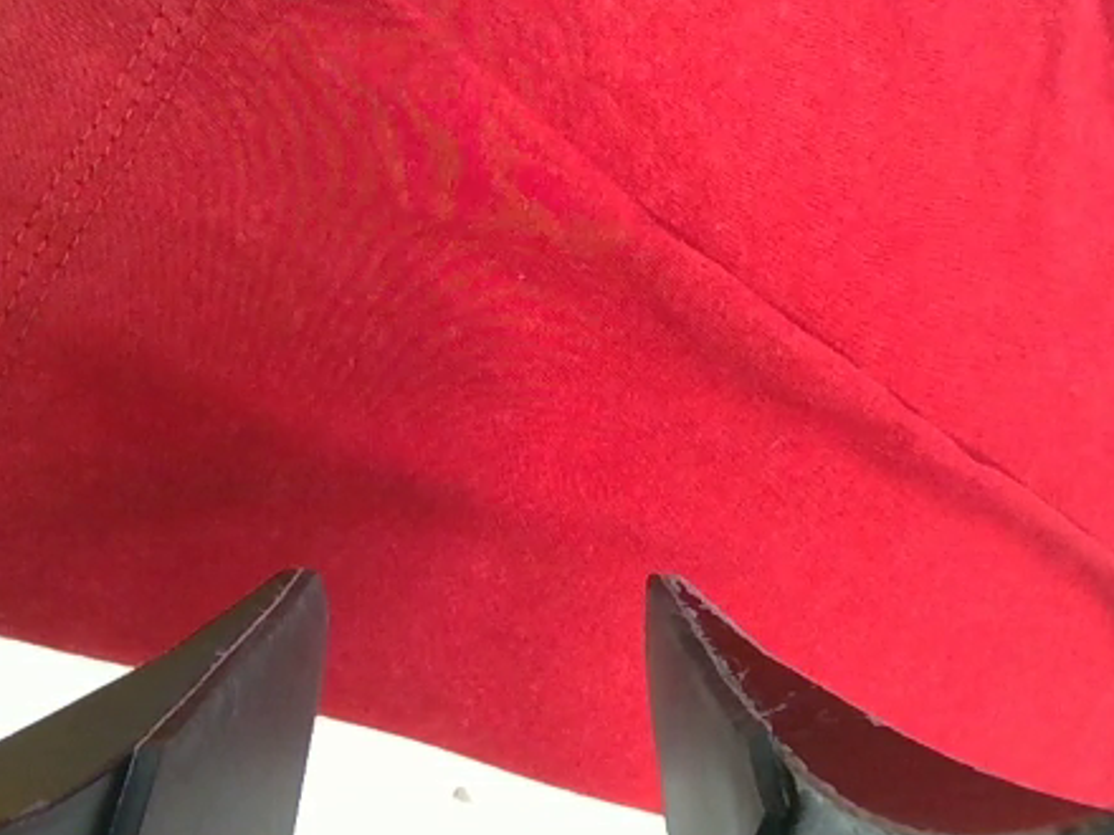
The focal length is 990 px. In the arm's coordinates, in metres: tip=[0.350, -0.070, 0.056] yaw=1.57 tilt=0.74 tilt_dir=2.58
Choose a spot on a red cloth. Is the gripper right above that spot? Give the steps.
Red cloth: pixel (494, 221)
Where the gripper would land: (387, 511)
Offset right in the image ≈ 0.021 m
Offset up in the image ≈ 0.053 m
Image right, in the arm's axes = (cos(yaw), sin(yaw)) = (cos(1.57), sin(1.57)) = (0.001, 1.000)
Image up, in the arm's axes = (-sin(yaw), cos(yaw)) = (-1.000, 0.001)
Move = offset right * image right + offset up * image up = 0.021 * (0.001, 1.000) + 0.053 * (-1.000, 0.001) = (-0.053, 0.021) m
New position = tip + move = (0.350, -0.070) + (-0.053, 0.021) = (0.297, -0.049) m
Distance to move = sqrt((-0.053)^2 + 0.021^2) = 0.057 m
Lined up (within 0.02 m)? 0.057 >= 0.02, so no
